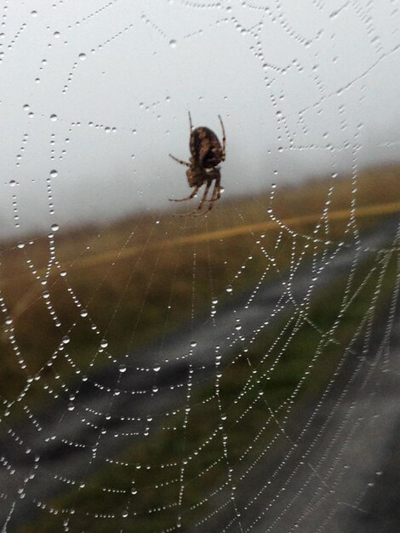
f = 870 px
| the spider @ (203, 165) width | 0.009 m. |
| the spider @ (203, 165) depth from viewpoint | 0.164 m. |
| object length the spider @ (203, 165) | 0.019 m. |
